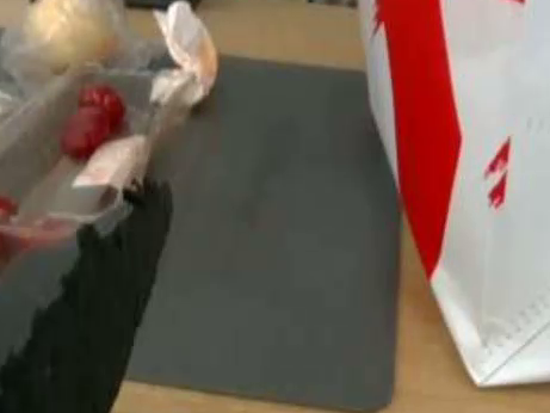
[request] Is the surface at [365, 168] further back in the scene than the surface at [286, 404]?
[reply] yes
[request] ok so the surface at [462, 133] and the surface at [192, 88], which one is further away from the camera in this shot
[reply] The surface at [192, 88] is more distant.
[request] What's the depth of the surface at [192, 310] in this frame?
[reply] Its depth is about 0.316 m.
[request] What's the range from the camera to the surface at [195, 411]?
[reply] The camera is 0.264 m from the surface at [195, 411].
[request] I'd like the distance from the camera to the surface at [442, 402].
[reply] The camera is 0.268 m from the surface at [442, 402].
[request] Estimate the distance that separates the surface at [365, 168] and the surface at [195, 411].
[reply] Around 0.229 m.
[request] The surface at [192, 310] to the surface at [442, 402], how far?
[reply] 0.134 m or so.
